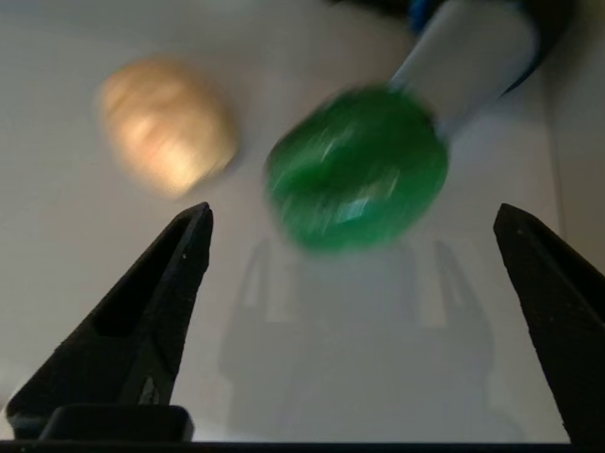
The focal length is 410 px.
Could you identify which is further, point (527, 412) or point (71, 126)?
point (71, 126)

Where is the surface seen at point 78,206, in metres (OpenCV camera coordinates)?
(-0.117, -0.010, 0.218)

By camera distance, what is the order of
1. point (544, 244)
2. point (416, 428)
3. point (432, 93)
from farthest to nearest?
point (432, 93), point (416, 428), point (544, 244)

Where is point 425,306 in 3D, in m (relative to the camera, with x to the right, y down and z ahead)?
(0.060, 0.039, 0.193)

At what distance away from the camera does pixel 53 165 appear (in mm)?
232

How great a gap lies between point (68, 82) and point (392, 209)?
0.759 ft

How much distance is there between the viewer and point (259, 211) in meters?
0.220

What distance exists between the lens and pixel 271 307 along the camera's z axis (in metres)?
0.190

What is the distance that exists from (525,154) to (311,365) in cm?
19.2

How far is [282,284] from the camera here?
197mm

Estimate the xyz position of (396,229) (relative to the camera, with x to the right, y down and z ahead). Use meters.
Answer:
(0.043, 0.002, 0.186)

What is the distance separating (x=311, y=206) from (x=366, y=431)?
0.095 m

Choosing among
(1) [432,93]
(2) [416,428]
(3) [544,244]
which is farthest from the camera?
(1) [432,93]

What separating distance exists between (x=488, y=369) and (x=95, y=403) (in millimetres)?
167

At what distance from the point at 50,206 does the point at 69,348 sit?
17.3cm

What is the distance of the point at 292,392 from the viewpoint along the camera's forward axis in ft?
0.555

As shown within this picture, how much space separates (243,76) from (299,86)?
3.9cm

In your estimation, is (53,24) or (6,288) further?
(53,24)

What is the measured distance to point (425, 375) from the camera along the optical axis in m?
0.175

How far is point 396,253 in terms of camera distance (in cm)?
20.9

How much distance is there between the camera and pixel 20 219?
0.698 feet

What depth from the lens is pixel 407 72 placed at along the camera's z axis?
231mm

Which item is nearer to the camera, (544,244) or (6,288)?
(544,244)
